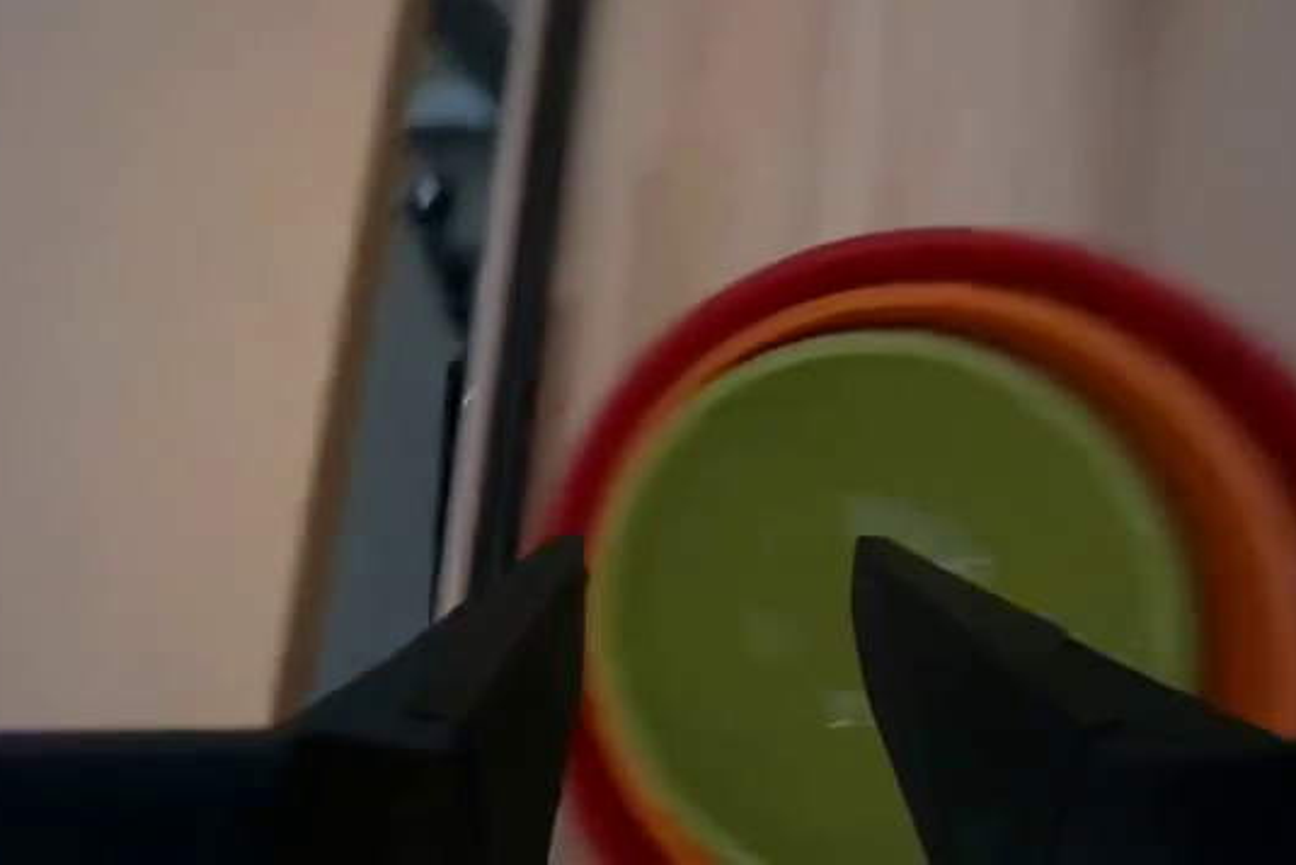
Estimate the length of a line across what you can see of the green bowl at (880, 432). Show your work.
Physical size ≈ 19.6 cm
Opposite edges: (617, 743), (1110, 436)
Size in the image = √((1110 - 617)² + (743 - 436)²) = 581 px
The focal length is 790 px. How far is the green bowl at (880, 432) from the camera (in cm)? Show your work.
Distance from the camera = focal length × physical size / size in the image = 790 × 19.6 / 581 = 26.7 cm
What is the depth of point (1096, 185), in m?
0.34
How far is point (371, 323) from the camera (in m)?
0.41
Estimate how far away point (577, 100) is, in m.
0.41
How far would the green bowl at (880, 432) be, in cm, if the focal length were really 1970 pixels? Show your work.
Distance from the camera = focal length × physical size / size in the image = 1970 × 19.6 / 581 = 66.5 cm
